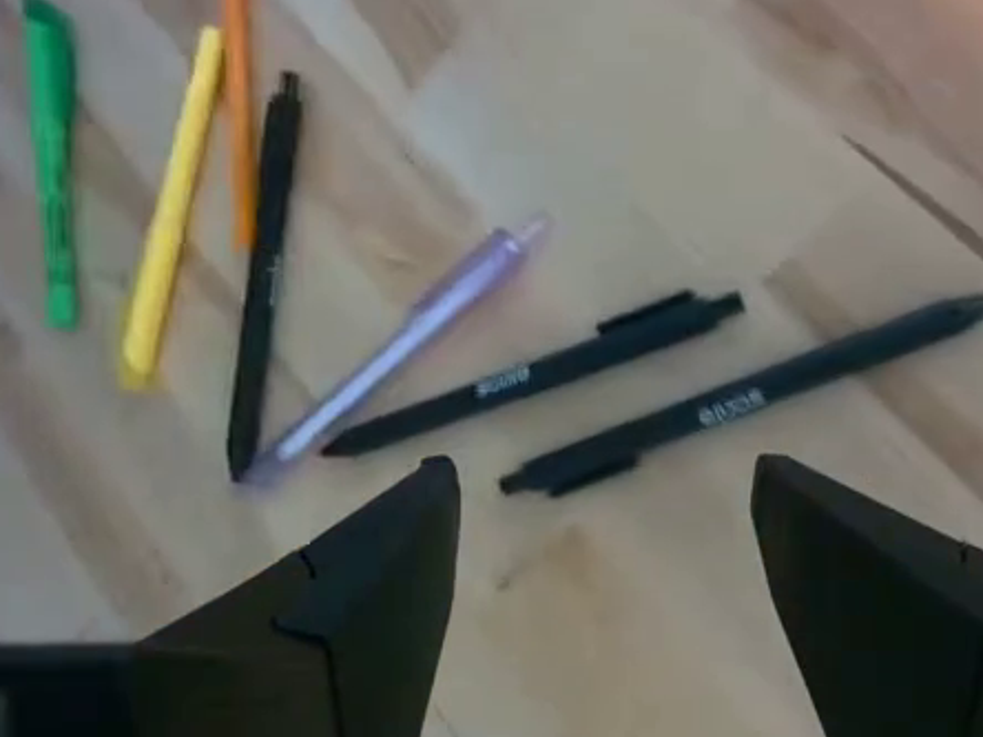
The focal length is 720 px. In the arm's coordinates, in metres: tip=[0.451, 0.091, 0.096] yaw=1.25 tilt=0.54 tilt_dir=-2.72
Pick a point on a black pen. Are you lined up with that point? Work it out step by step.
Black pen: at (605, 454)
Where the gripper would land: (729, 453)
Error right in the image ≈ -0.035 m
Error up in the image ≈ -0.001 m
Image right, in the arm's axes = (cos(yaw), sin(yaw)) = (cos(1.25), sin(1.25)) = (0.315, 0.949)
Image up, in the arm's axes = (-sin(yaw), cos(yaw)) = (-0.949, 0.315)
Move = error right × image right + error up × image up = -0.035 × (0.315, 0.949) + (-0.001) × (-0.949, 0.315) = (-0.010, -0.034) m
New position = tip + move = (0.451, 0.091) + (-0.010, -0.034) = (0.441, 0.057) m
Distance to move = √((-0.010)² + (-0.034)²) = 0.035 m
Lined up (within 0.02 m)? 0.035 ≥ 0.02, so no
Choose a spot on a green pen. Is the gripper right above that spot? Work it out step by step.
Green pen: at (49, 23)
Where the gripper would land: (729, 453)
Error right in the image ≈ -0.260 m
Error up in the image ≈ 0.164 m
Image right, in the arm's axes = (cos(yaw), sin(yaw)) = (cos(1.25), sin(1.25)) = (0.315, 0.949)
Image up, in the arm's axes = (-sin(yaw), cos(yaw)) = (-0.949, 0.315)
Move = error right × image right + error up × image up = -0.260 × (0.315, 0.949) + 0.164 × (-0.949, 0.315) = (-0.238, -0.195) m
New position = tip + move = (0.451, 0.091) + (-0.238, -0.195) = (0.213, -0.104) m
Distance to move = √((-0.238)² + (-0.195)²) = 0.308 m
Lined up (within 0.02 m)? 0.308 ≥ 0.02, so no
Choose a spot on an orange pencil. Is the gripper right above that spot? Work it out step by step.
Orange pencil: at (240, 233)
Where the gripper would land: (729, 453)
Error right in the image ≈ -0.171 m
Error up in the image ≈ 0.075 m
Image right, in the arm's axes = (cos(yaw), sin(yaw)) = (cos(1.25), sin(1.25)) = (0.315, 0.949)
Image up, in the arm's axes = (-sin(yaw), cos(yaw)) = (-0.949, 0.315)
Move = error right × image right + error up × image up = -0.171 × (0.315, 0.949) + 0.075 × (-0.949, 0.315) = (-0.125, -0.139) m
New position = tip + move = (0.451, 0.091) + (-0.125, -0.139) = (0.326, -0.048) m
Distance to move = √((-0.125)² + (-0.139)²) = 0.187 m
Lined up (within 0.02 m)? 0.187 ≥ 0.02, so no
